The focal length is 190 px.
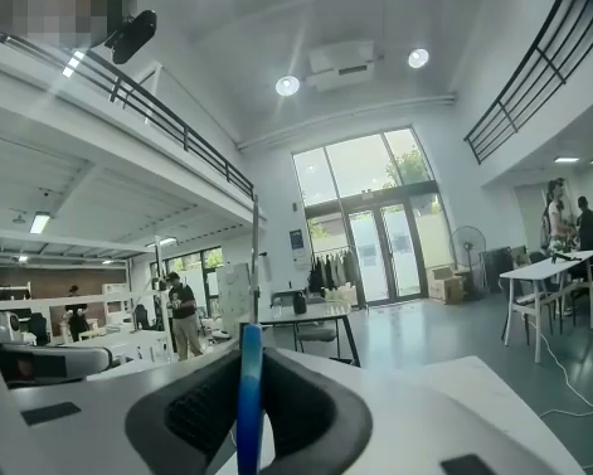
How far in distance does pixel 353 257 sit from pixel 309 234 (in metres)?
1.16

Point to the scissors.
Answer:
(251, 364)

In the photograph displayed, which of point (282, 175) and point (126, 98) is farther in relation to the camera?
point (282, 175)

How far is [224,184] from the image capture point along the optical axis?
2950mm

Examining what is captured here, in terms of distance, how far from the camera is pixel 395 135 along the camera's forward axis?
4.85 metres

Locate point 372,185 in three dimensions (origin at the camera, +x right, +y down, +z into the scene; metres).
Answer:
(1.909, -1.293, 4.751)

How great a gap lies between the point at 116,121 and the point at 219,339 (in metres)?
4.49

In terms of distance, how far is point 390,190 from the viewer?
4.64m

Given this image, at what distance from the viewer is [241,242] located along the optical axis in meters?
4.86

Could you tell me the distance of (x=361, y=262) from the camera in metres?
4.52

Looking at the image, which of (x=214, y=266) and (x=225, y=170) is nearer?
(x=225, y=170)

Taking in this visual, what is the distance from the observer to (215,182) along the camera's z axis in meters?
2.67

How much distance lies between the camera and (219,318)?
4574 mm

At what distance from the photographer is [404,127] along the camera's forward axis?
480.4cm

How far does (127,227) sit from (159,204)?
128.1cm

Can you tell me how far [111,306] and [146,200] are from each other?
5.13 m

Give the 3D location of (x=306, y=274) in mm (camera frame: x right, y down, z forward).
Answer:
(246, 843, 4406)
